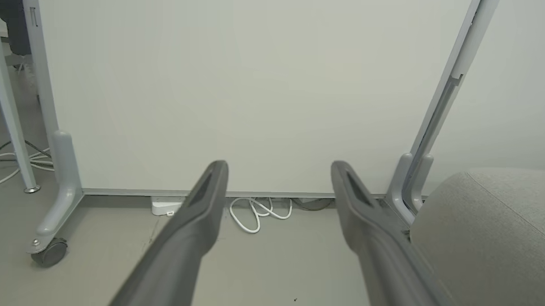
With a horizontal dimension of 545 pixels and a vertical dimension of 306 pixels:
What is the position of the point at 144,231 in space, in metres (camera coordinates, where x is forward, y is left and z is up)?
(0.755, 0.341, -0.211)

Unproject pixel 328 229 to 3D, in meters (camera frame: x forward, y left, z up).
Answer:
(0.846, -0.175, -0.237)

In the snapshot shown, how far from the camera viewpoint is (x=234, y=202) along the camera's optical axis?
0.892m

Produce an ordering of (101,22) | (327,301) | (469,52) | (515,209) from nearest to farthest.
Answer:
(515,209)
(101,22)
(327,301)
(469,52)

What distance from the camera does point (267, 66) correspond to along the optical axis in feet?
2.172

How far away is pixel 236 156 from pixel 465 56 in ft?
2.254

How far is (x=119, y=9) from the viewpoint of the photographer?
0.568 m

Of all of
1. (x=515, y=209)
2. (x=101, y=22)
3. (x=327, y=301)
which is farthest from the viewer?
(x=327, y=301)

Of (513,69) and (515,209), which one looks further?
(513,69)

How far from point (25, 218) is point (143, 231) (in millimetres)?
310

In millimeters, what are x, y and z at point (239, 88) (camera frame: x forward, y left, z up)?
(679, 81, 158)

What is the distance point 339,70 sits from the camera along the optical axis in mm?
688

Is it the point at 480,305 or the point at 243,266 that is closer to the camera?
the point at 480,305

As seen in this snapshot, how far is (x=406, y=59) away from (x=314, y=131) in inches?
11.99

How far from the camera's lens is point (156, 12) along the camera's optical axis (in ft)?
1.901

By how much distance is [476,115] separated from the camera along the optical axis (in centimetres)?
80.9

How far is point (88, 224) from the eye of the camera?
0.754 m

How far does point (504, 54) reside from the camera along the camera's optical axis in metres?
0.715

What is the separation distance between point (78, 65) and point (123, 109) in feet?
0.411

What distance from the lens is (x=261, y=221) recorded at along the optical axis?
0.843 metres

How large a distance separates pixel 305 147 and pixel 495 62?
23.18 inches

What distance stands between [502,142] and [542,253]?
2.106ft
